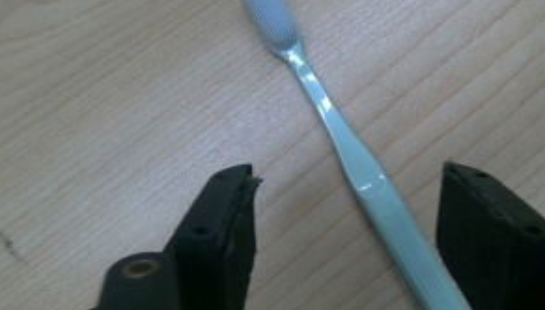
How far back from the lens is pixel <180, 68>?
148mm
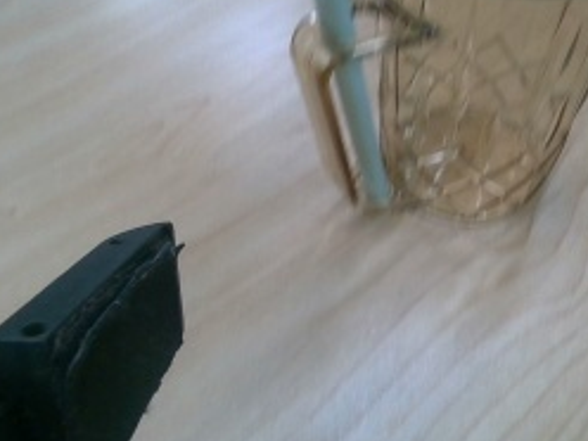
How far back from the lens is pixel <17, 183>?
237mm
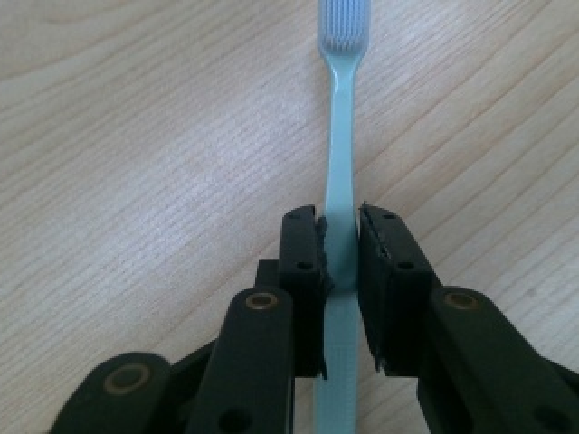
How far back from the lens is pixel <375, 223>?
91mm
